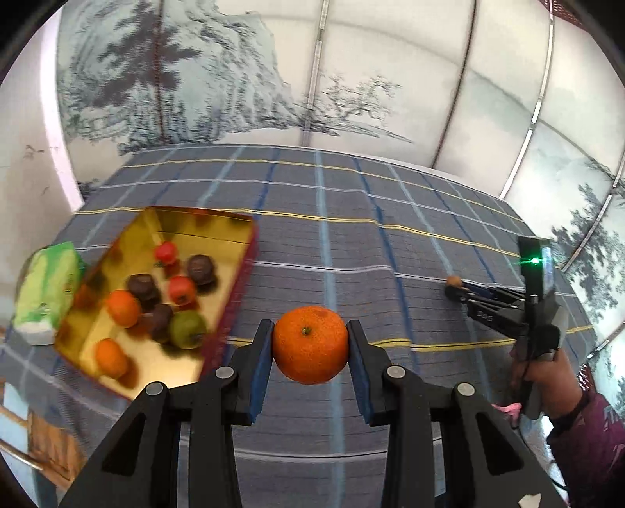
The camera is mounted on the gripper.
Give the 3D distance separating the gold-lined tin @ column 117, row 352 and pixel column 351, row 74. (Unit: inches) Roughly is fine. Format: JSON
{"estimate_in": 34}
